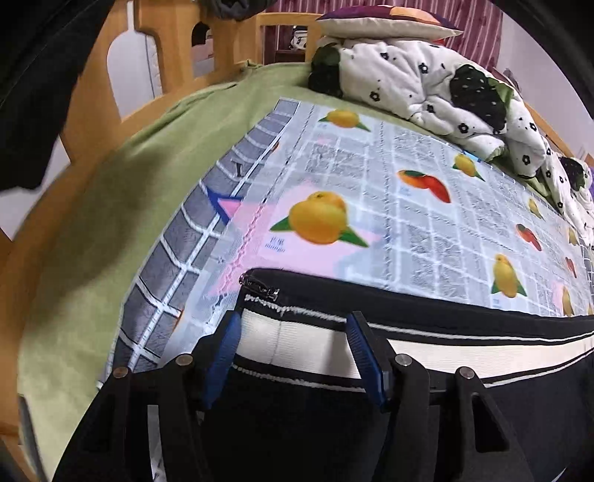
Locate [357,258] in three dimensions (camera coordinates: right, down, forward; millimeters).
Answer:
(54, 1, 189)

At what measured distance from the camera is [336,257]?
0.617 ft

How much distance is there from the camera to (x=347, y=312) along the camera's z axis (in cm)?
14.3

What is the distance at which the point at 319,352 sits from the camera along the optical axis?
12.9 centimetres

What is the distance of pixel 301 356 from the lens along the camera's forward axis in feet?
0.42

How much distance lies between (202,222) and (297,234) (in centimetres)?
8.8

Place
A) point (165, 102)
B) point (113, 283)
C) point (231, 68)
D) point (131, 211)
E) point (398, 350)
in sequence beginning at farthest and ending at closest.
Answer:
point (231, 68) → point (165, 102) → point (131, 211) → point (113, 283) → point (398, 350)

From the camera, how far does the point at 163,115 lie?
0.32 m

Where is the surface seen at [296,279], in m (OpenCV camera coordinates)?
(0.002, 0.014, 0.147)

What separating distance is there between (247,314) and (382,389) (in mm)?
91

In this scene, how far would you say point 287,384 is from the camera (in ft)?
0.39

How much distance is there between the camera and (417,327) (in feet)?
0.46

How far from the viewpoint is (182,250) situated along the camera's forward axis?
0.583 feet

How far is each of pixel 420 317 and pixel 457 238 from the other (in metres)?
0.13

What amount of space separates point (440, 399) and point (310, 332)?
0.09 m

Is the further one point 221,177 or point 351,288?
point 221,177

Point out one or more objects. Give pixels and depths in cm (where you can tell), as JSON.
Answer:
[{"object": "small zipper", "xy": [259, 287], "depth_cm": 14.0}, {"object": "black-and-white quilt", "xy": [426, 81]}, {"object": "pillow", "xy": [390, 22]}, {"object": "fruit-print sheet", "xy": [426, 222], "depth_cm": 22.1}, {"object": "green blanket", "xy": [123, 207], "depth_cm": 20.3}]

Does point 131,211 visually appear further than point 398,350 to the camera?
Yes
